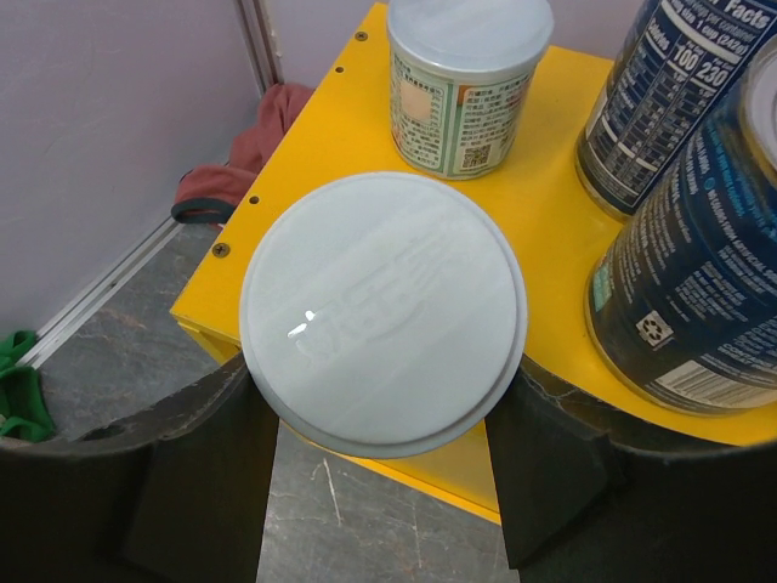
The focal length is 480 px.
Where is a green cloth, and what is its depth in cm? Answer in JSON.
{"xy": [26, 419], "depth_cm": 50.7}
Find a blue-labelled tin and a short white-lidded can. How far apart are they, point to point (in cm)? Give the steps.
Blue-labelled tin: at (686, 49), depth ≈ 15.8 cm
Short white-lidded can: at (465, 55), depth ≈ 17.9 cm
Gap across the image ≈ 7.2 cm
Depth gap = 17.9 - 15.8 = 2.1 cm
Straight-line distance = √(gap across the image² + depth gap²) = √(7.2² + 2.1²) = 7.5 cm
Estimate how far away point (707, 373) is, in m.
0.153
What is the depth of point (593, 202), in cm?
23.5
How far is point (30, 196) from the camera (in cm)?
53.4
